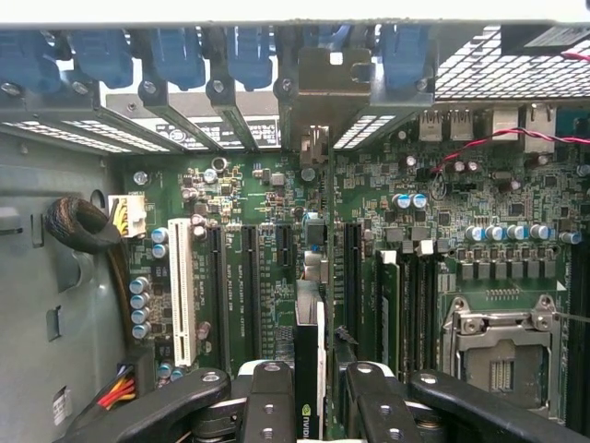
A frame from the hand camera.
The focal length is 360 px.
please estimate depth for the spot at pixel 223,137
about 185 millimeters

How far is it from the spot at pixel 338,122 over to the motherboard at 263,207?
about 96 millimeters

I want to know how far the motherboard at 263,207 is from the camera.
about 219 millimeters

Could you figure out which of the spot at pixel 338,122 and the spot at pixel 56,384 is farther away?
the spot at pixel 56,384

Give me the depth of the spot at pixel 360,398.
about 90 millimeters

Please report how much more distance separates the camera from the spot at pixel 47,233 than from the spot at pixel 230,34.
about 66 millimeters

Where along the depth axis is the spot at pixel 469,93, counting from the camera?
about 174 millimeters

